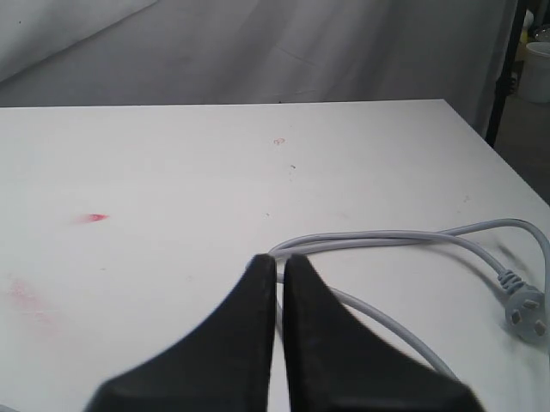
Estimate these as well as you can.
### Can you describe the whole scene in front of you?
A white tabletop with a few reddish stains fills most of the view, and a grey cable with a plug on its end lies across the right side. Two dark, pointed gripper fingers reach in from the bottom of the picture. Behind the table is a grey sheet-like backdrop, with a dark pole and a pale container at the top right.

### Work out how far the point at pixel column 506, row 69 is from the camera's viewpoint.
92.1 centimetres

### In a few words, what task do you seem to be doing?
Possibly handling a power cable

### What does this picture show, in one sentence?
It shows dark gripper fingers over a stained white table, with a grey power cable and its plug lying on the right.

